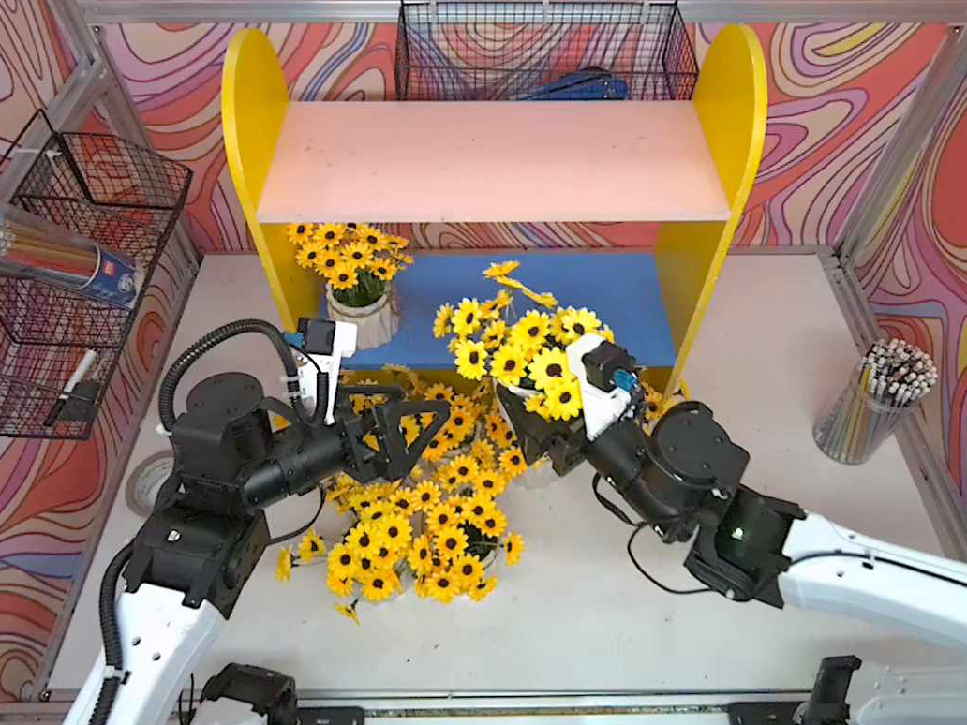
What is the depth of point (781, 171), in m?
1.153
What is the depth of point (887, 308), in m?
1.179
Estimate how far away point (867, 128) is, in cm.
108.6
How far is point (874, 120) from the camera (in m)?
1.070
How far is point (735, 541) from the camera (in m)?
0.556
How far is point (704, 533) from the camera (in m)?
0.557
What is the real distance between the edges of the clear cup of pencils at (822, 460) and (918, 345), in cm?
20.9
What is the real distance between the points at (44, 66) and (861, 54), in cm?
110.9
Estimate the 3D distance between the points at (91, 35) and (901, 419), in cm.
117.2
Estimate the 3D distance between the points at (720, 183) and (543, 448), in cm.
35.1
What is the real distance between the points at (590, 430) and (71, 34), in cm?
85.5
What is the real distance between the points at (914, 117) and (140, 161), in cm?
110.7
